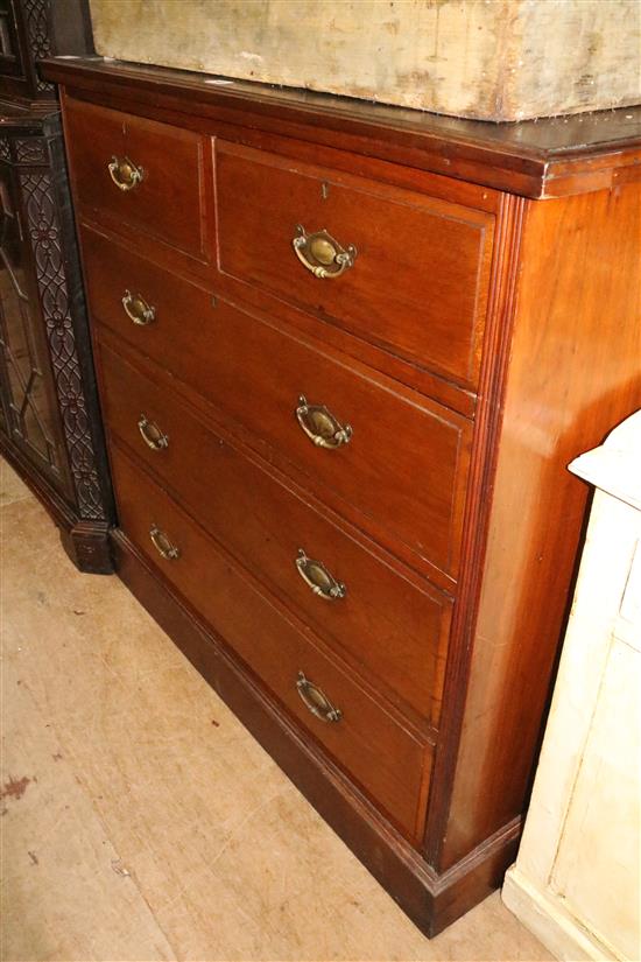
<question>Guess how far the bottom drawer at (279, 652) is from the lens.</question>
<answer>232.6 cm.</answer>
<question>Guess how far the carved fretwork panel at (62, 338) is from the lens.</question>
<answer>265.0 cm.</answer>
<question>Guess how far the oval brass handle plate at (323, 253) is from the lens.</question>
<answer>183.8 cm.</answer>
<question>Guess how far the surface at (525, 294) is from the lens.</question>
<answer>164.7 cm.</answer>
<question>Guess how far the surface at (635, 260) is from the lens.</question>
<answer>172.7 cm.</answer>
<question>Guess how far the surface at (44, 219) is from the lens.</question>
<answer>253.1 cm.</answer>
